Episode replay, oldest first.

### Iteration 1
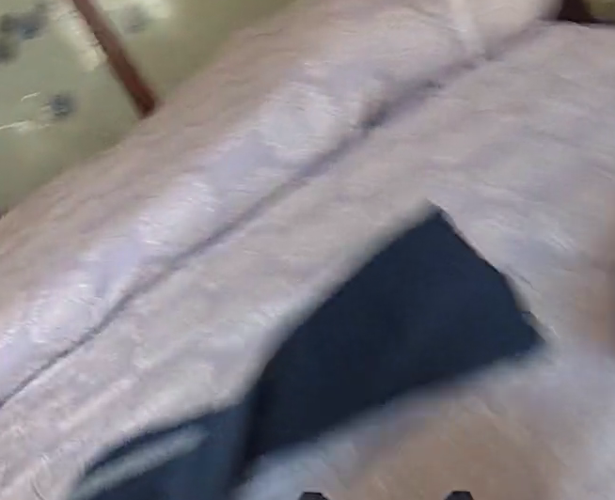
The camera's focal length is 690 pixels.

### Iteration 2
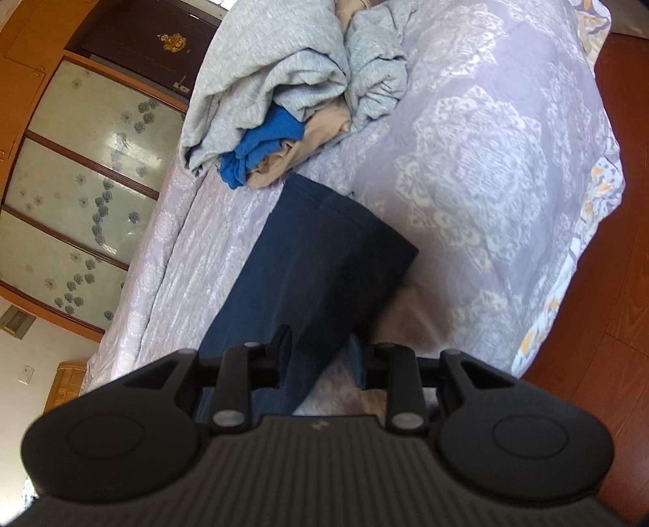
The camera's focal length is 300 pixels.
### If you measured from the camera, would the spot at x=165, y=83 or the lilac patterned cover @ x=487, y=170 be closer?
the lilac patterned cover @ x=487, y=170

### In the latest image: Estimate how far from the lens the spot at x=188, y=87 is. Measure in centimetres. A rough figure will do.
189 cm

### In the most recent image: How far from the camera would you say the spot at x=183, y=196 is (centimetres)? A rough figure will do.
95 cm

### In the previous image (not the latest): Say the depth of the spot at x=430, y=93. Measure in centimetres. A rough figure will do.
96 cm

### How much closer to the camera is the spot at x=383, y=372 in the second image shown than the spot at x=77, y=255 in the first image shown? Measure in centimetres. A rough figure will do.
85 cm

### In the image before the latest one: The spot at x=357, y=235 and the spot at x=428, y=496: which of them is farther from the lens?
the spot at x=357, y=235

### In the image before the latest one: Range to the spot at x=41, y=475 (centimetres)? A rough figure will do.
64 cm

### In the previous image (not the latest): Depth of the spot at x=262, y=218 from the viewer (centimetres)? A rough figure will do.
88 cm

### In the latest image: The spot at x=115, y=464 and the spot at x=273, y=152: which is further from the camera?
the spot at x=273, y=152

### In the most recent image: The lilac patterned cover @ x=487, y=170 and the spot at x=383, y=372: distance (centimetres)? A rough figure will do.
12 cm

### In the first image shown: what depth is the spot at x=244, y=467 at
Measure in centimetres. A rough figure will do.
44 cm

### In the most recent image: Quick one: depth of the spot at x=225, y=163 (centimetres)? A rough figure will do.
33 cm

